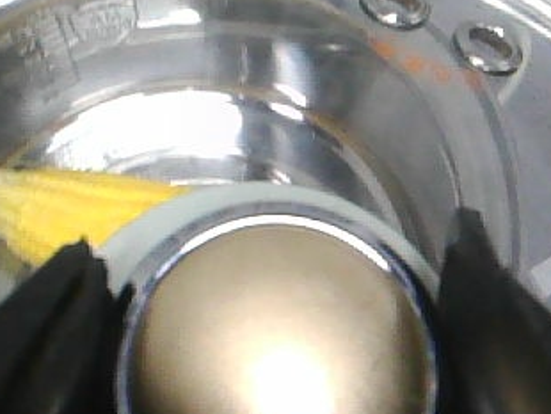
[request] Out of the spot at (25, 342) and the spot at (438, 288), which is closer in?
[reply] The spot at (25, 342).
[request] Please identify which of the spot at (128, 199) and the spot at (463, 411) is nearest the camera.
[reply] The spot at (463, 411).
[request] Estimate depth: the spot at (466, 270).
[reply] About 111 millimetres.
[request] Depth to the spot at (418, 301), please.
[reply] About 111 millimetres.
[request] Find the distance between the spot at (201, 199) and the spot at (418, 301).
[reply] About 33 millimetres.
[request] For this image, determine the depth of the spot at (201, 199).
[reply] About 122 millimetres.
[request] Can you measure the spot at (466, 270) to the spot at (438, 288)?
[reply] About 6 millimetres.
